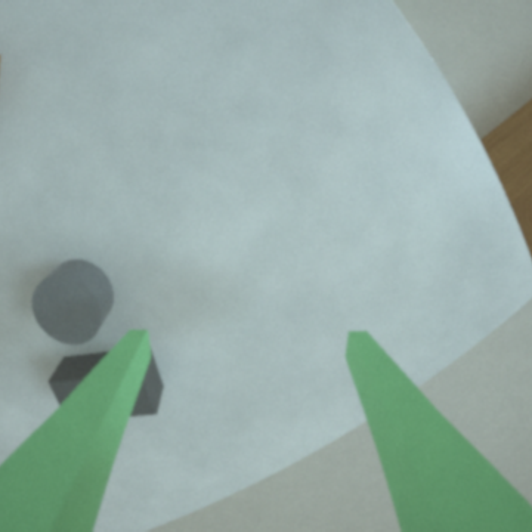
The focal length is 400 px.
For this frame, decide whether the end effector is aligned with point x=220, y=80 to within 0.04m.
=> no
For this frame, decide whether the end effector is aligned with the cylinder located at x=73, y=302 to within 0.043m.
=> no
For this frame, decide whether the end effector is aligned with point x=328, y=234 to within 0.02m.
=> no
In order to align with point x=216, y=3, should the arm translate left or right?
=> left
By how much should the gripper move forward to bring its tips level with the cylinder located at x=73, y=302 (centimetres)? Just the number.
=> 2.9
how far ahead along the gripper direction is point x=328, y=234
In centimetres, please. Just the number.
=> 5.6
